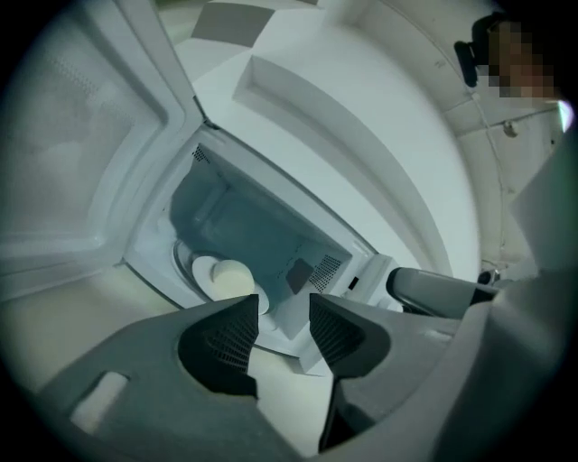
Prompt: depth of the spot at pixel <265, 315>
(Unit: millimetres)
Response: 217 millimetres

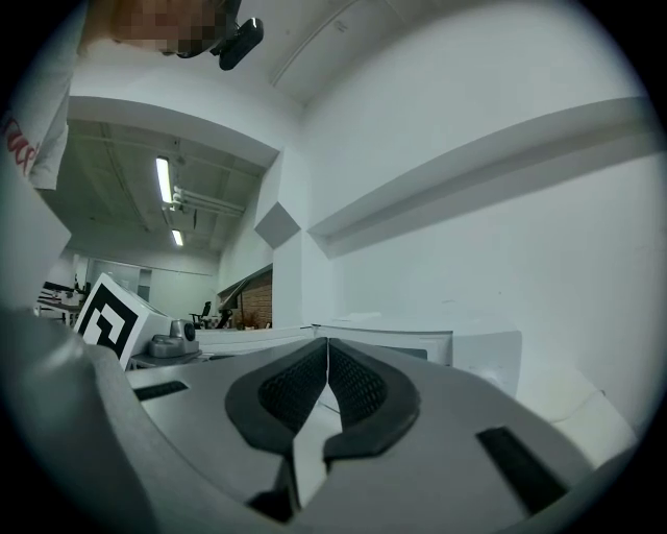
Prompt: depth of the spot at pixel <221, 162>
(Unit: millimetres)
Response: 1877 millimetres

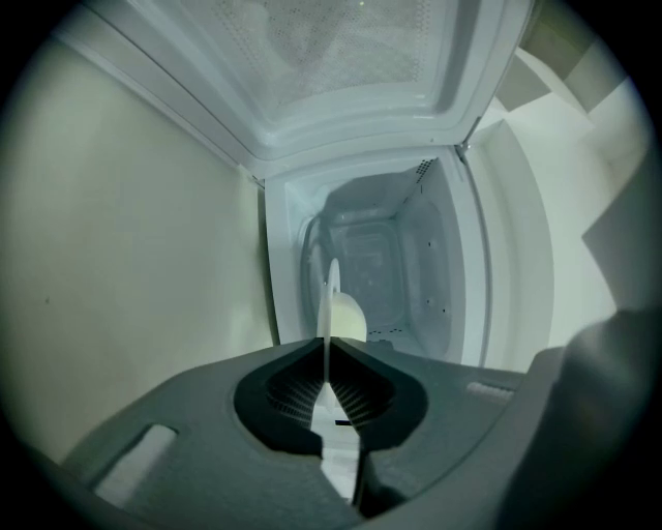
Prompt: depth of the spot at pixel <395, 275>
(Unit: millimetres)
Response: 379 millimetres

